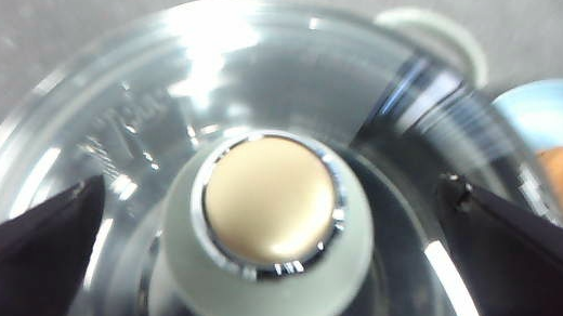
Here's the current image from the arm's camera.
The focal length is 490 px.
<question>How far must I translate sideways so my jaws align with the lid seen at column 205, row 73? A rough figure will do.</question>
<answer>left 3 cm</answer>
<question>How far is it, along the gripper's heading, from the fingertips to the lid seen at column 205, row 73? A rough figure will do.</question>
<answer>13 cm</answer>
